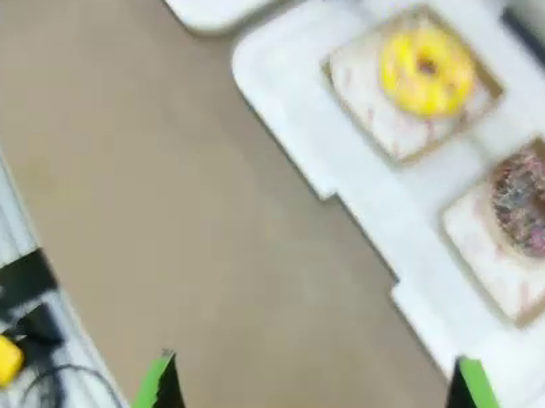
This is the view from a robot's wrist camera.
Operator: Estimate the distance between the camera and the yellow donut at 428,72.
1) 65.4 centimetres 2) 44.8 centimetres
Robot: 2
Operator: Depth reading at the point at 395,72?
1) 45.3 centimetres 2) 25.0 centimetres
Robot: 1
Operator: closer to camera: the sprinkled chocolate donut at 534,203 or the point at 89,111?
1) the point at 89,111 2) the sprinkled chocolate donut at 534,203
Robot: 2
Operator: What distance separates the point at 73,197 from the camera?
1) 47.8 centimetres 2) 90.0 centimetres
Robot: 1
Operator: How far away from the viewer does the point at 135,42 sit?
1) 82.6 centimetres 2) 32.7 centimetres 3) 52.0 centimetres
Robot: 3
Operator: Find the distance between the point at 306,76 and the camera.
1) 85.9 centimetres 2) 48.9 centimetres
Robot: 2
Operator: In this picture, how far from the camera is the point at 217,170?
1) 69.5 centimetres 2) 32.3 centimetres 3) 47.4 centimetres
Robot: 3
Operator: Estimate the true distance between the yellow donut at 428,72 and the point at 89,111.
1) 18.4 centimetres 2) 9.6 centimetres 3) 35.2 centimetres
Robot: 3
